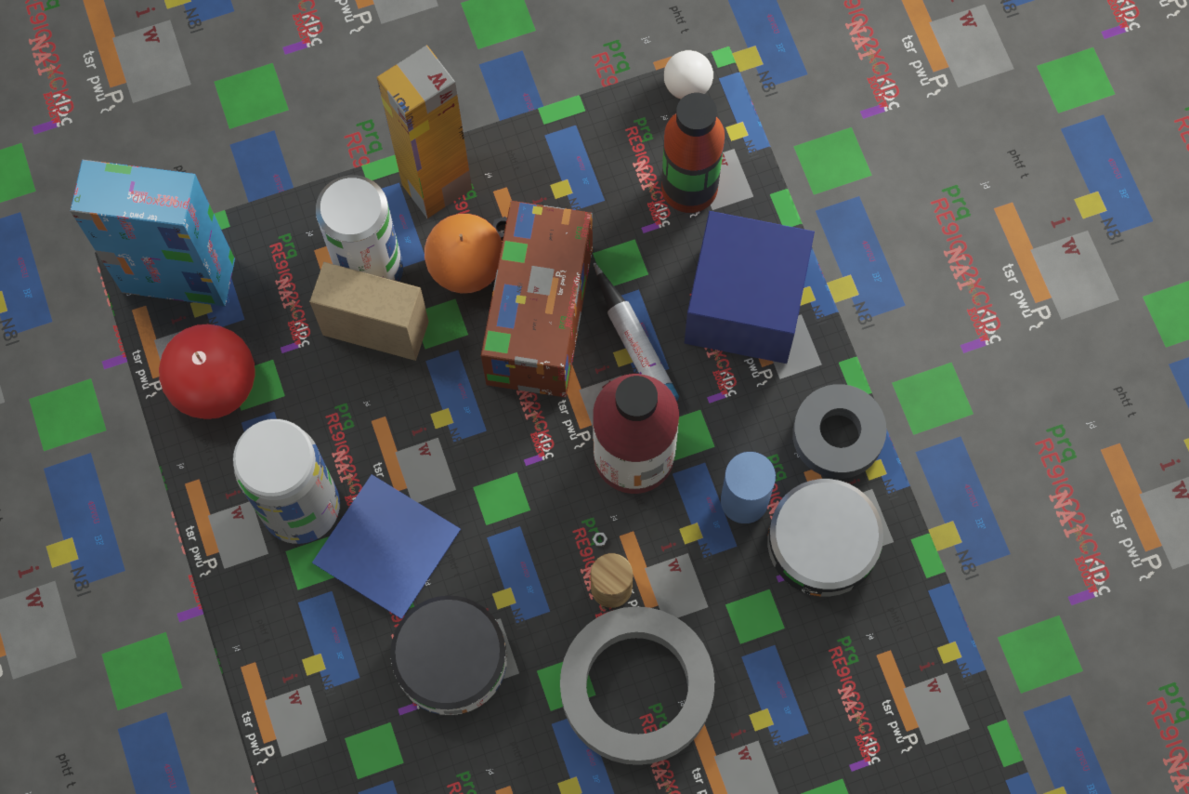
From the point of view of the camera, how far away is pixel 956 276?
2.54m

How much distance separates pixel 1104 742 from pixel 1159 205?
0.66 metres

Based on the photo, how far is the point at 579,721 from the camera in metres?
1.55

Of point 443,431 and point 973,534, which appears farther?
point 973,534

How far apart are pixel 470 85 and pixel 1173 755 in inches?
45.59

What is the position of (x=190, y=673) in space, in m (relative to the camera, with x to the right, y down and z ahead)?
(-0.461, 0.316, 2.405)

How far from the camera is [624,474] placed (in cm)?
157.3

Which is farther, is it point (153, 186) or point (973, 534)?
point (973, 534)

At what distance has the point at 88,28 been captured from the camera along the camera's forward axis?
265.1cm

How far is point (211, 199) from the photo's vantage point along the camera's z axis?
2580 millimetres

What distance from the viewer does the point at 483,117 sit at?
261.0cm

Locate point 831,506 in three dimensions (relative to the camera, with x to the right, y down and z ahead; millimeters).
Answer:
(178, 82, 1583)

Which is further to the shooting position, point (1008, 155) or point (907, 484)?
point (1008, 155)

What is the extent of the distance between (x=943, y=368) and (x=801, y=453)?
3.047 ft

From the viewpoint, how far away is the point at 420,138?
1555 mm

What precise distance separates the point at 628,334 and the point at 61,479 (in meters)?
1.07

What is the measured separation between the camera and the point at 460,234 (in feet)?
5.30
